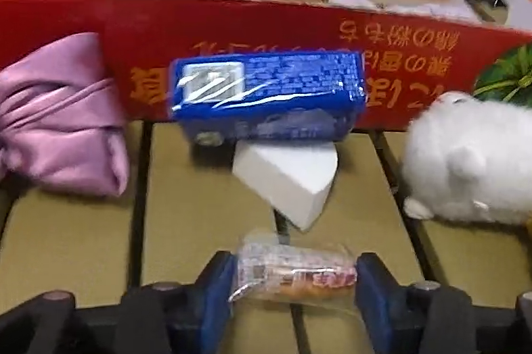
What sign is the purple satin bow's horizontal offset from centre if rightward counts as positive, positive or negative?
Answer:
negative
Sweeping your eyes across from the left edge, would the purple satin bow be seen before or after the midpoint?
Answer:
before
